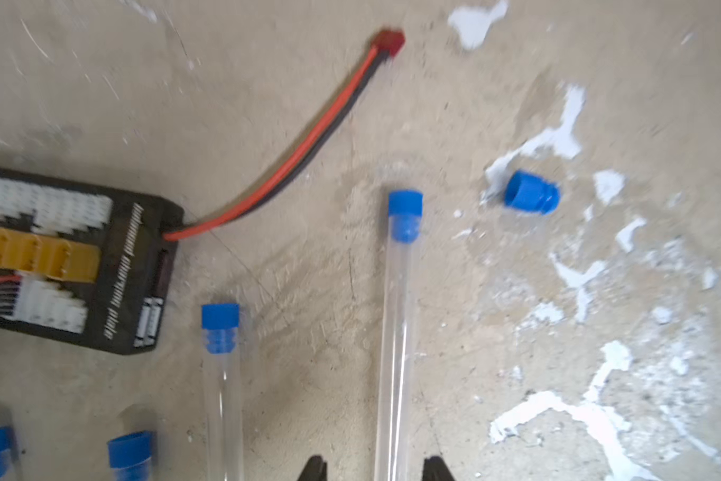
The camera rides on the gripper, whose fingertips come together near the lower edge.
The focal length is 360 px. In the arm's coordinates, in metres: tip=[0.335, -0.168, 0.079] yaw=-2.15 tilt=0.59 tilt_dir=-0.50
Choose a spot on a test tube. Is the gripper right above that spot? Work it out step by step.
Test tube: pixel (406, 200)
Going straight down, the gripper lands at: (383, 414)
Error right in the image ≈ 0.012 m
Error up in the image ≈ 0.088 m
Image right, in the arm's axes = (cos(yaw), sin(yaw)) = (cos(-2.15), sin(-2.15)) = (-0.547, -0.837)
Image up, in the arm's axes = (-sin(yaw), cos(yaw)) = (0.837, -0.547)
Move = error right · image right + error up · image up = 0.012 · (-0.547, -0.837) + 0.088 · (0.837, -0.547) = (0.067, -0.058) m
Target = tip + move = (0.335, -0.168) + (0.067, -0.058) = (0.402, -0.226) m
Distance to move = √(0.067² + (-0.058)²) = 0.089 m
Lined up (within 0.02 m)? 0.089 ≥ 0.02, so no
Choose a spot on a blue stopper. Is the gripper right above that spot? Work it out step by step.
Blue stopper: pixel (533, 194)
Going straight down, the gripper lands at: (383, 414)
Error right in the image ≈ 0.067 m
Error up in the image ≈ 0.090 m
Image right, in the arm's axes = (cos(yaw), sin(yaw)) = (cos(-2.15), sin(-2.15)) = (-0.547, -0.837)
Image up, in the arm's axes = (-sin(yaw), cos(yaw)) = (0.837, -0.547)
Move = error right · image right + error up · image up = 0.067 · (-0.547, -0.837) + 0.090 · (0.837, -0.547) = (0.039, -0.105) m
Target = tip + move = (0.335, -0.168) + (0.039, -0.105) = (0.374, -0.273) m
Distance to move = √(0.039² + (-0.105)²) = 0.112 m
Lined up (within 0.02 m)? 0.112 ≥ 0.02, so no
